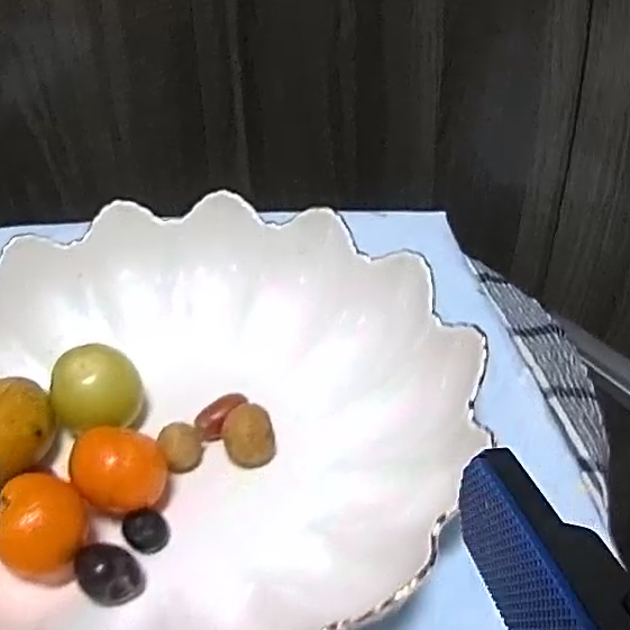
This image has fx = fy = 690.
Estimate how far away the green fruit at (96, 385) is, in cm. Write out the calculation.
True size ≈ 4.5 cm
Opposite edges: (50, 391), (140, 381)
Apparent size = sqrt((140 - 50)^2 + (391 - 381)^2) = 91 px
Depth = focal length * true size / apparent size = 690 * 4.5 / 91 = 34.1 cm
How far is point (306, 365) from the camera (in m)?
0.369
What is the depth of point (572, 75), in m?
0.371
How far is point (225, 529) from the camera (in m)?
0.298
